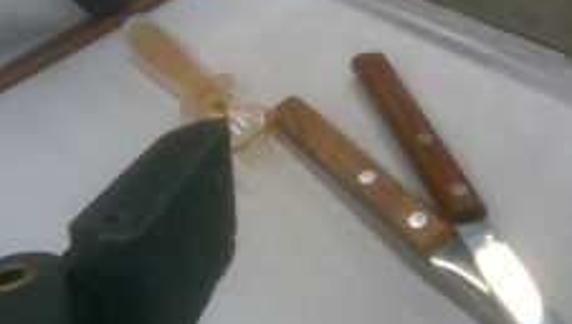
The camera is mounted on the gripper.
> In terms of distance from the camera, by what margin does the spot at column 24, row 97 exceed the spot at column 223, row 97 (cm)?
4.8 centimetres
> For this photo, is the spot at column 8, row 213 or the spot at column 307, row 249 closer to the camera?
the spot at column 307, row 249
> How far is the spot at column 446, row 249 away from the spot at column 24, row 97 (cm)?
23.6 centimetres
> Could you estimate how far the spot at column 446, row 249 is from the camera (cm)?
17.3 centimetres
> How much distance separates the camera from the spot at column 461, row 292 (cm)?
17.2 centimetres
